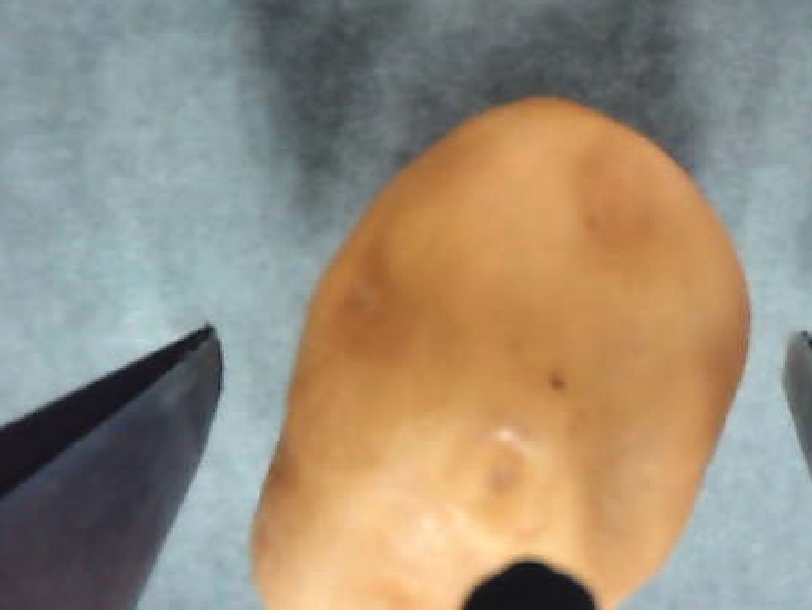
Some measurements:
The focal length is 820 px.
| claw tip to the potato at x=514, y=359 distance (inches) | 1.2 |
